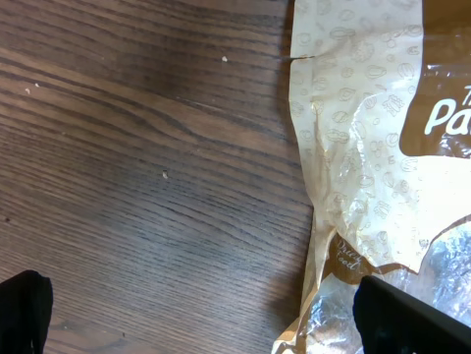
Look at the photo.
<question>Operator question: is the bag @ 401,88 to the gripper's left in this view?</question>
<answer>No</answer>
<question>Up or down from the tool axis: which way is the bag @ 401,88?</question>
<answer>Up</answer>
